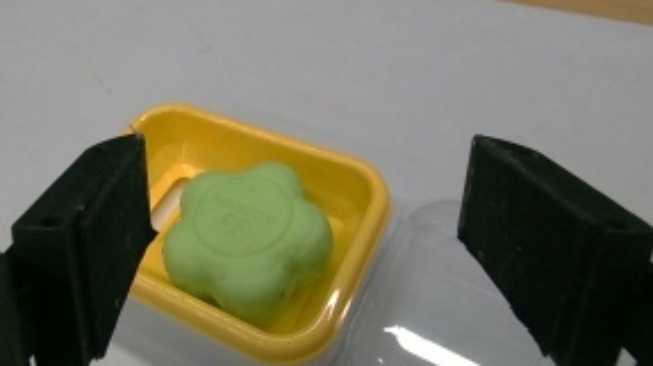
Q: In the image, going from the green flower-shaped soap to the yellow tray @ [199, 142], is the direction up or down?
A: up
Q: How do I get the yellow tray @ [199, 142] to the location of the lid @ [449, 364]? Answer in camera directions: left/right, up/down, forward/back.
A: right: 4.0 inches, then down: 3.3 inches, then back: 2.5 inches
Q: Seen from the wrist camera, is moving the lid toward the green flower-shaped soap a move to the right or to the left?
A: left
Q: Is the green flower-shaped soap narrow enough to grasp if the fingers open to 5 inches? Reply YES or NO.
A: YES
